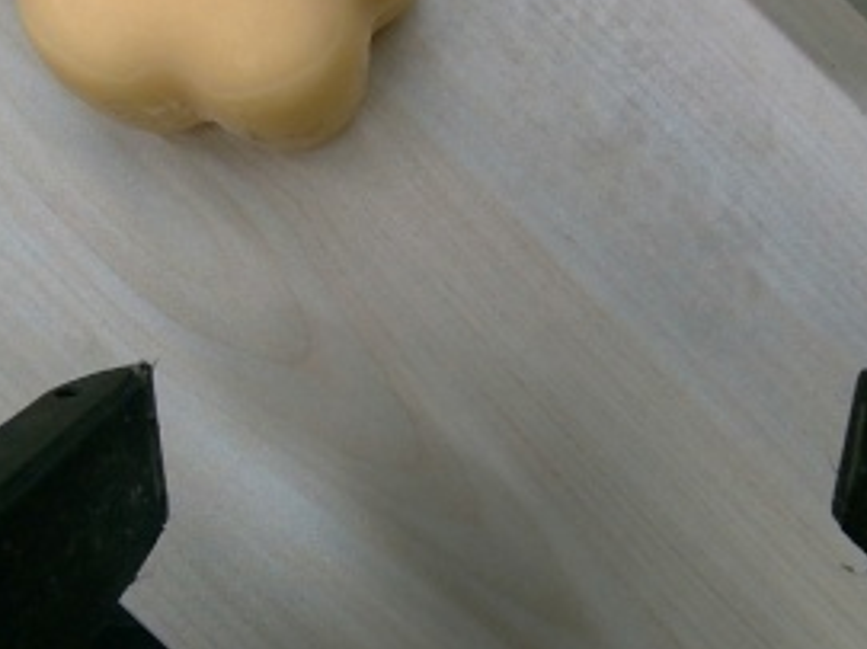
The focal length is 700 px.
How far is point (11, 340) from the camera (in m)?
0.133
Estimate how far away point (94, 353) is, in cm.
13.4
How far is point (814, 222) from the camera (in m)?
0.134
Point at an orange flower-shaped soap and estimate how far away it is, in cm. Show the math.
Location: (187, 43)
Edge pixels: (39, 54), (366, 54)
Apparent span = 366 - 39 = 327 px
Real span ≈ 5.0 cm
Distance from the camera = focal length × real span / apparent span = 700 × 5.0 / 327 = 10.7 cm
